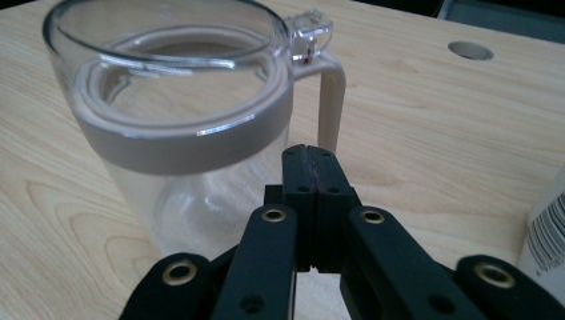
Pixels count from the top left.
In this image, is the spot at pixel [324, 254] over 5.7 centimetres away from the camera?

Yes.

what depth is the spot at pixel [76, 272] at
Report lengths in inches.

6 inches, roughly.

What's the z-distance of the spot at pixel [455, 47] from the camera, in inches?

That's 13 inches.

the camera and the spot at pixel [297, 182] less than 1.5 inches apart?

No.

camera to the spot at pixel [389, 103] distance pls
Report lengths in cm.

Depth: 25 centimetres.

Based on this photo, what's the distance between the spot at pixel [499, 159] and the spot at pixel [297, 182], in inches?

~8 inches

